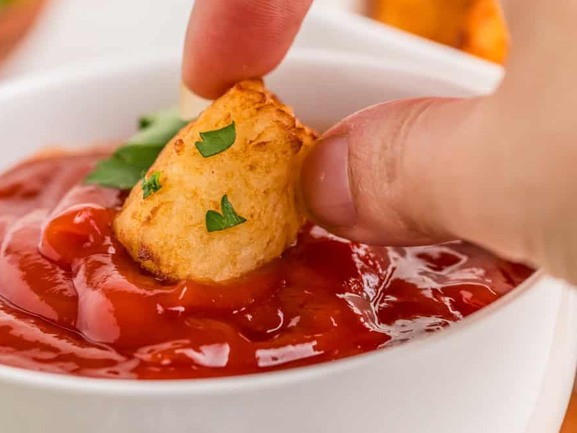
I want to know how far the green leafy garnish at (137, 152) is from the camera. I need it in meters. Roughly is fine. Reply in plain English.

The green leafy garnish at (137, 152) has a depth from the camera of 0.31 m.

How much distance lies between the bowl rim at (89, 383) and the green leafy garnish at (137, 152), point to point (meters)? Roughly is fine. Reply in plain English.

The distance of the bowl rim at (89, 383) from the green leafy garnish at (137, 152) is about 0.07 m.

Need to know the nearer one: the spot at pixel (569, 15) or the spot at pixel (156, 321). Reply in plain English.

The nearer to the camera, of the spot at pixel (569, 15) and the spot at pixel (156, 321), is the spot at pixel (569, 15).

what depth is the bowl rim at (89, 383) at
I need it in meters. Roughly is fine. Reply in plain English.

The bowl rim at (89, 383) appears at a camera distance of 0.25 m.

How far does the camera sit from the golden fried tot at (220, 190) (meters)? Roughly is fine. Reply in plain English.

The range from the camera to the golden fried tot at (220, 190) is 0.28 m.

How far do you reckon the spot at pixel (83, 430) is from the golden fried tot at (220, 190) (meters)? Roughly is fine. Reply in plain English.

Measured in 3D, the distance from the spot at pixel (83, 430) to the golden fried tot at (220, 190) is 0.04 m.

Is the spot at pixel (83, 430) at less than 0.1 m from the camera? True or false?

false

